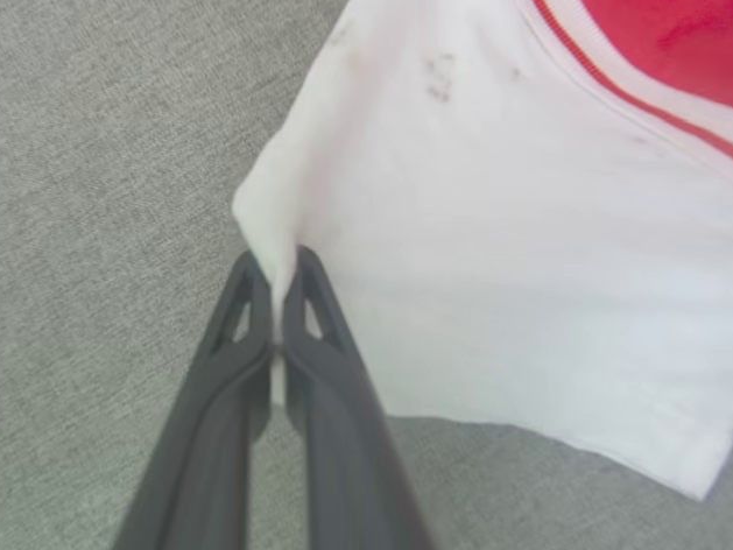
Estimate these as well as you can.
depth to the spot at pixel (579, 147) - 15.0 centimetres.
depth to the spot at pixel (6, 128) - 15.4 centimetres.
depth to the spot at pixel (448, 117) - 14.8 centimetres.
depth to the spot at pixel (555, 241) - 14.4 centimetres.
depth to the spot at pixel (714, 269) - 14.3 centimetres.
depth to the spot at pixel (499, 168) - 14.8 centimetres.
